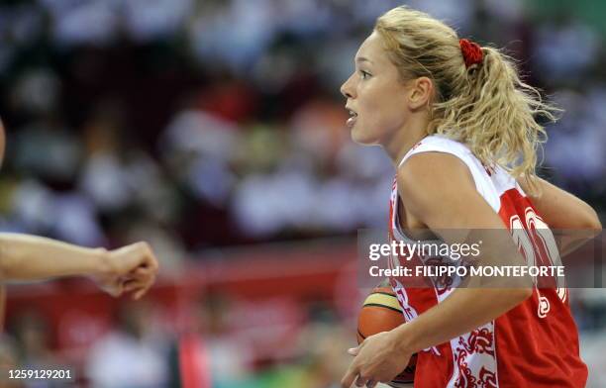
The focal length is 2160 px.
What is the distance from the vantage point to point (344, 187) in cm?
1983

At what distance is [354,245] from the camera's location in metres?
17.0

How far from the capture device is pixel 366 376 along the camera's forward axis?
6.00m

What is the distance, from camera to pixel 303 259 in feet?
52.6

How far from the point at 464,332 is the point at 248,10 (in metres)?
16.8

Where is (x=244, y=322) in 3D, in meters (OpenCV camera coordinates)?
(-0.41, 0.88, 14.90)

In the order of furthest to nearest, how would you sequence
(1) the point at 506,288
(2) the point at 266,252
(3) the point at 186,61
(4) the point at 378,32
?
(3) the point at 186,61, (2) the point at 266,252, (4) the point at 378,32, (1) the point at 506,288

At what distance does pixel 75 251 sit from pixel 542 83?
17.0m

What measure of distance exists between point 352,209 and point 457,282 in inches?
531

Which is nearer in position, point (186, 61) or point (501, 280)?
point (501, 280)

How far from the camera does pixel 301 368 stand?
1330cm

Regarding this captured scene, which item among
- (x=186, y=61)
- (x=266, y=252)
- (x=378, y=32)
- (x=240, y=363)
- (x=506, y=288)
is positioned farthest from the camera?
(x=186, y=61)

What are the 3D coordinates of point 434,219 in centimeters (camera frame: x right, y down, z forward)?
(36, 7, 586)

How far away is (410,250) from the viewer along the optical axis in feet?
20.7

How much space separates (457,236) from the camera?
19.2ft

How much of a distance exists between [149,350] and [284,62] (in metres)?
8.00

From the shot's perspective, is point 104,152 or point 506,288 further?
point 104,152

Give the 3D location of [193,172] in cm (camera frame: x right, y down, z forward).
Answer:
(-96, -19, 1897)

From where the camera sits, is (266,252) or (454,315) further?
(266,252)

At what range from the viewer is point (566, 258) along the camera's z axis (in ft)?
46.3

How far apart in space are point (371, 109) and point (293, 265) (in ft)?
29.3

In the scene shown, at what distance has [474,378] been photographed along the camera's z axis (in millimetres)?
6270

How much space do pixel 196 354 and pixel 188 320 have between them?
0.88 metres
